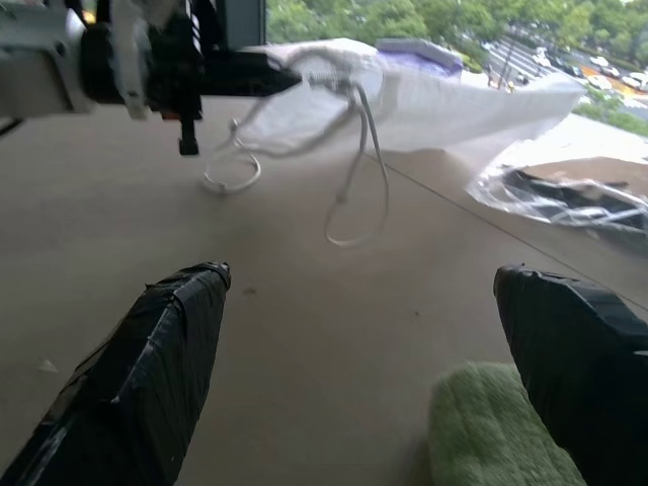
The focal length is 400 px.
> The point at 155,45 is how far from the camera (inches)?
9.6
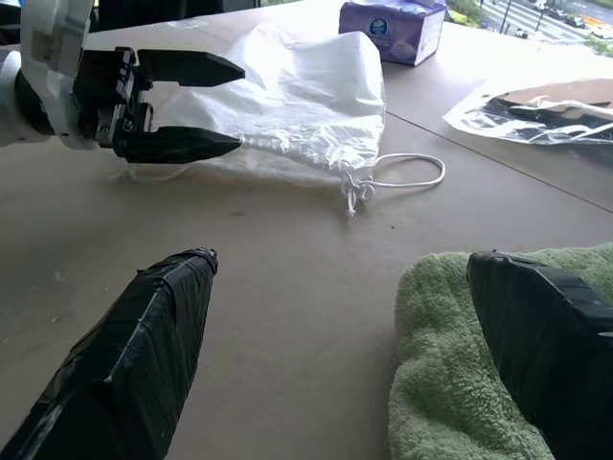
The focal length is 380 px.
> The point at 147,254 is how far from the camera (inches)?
8.7
